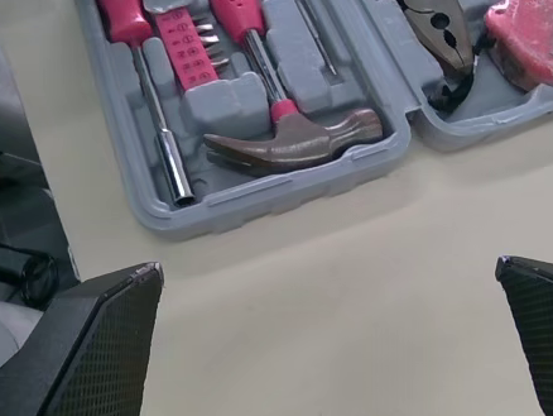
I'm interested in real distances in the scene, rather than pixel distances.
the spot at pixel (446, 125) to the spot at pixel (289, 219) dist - 7.8 cm
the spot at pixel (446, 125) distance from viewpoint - 21.3 cm
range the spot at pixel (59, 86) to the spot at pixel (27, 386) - 20.9 cm
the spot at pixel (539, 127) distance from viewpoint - 23.6 cm
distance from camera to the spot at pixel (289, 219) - 21.4 cm
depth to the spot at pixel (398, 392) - 18.5 cm
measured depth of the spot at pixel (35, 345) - 6.7 cm
